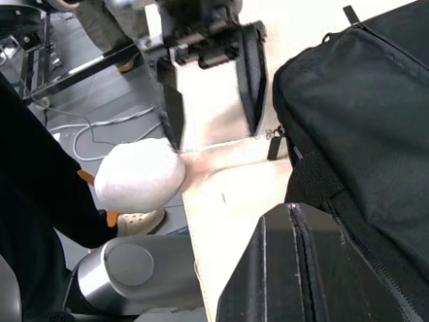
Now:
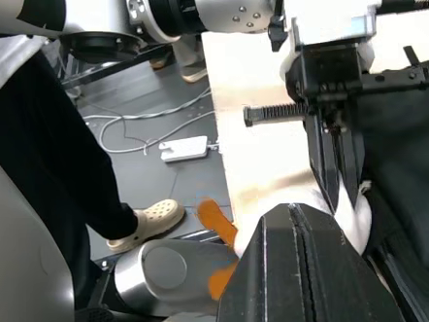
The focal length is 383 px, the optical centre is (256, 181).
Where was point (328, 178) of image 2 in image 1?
moved
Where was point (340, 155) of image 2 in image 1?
moved
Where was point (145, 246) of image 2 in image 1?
[107, 244]
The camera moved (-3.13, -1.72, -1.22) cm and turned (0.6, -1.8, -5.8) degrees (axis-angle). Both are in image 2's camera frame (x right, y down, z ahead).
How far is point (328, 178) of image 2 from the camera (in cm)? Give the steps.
Match in image 1: it moved, so can't triangulate
Depth ≈ 24.7 cm
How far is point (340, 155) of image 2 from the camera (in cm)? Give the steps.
Match in image 1: it moved, so can't triangulate
Depth ≈ 24.9 cm
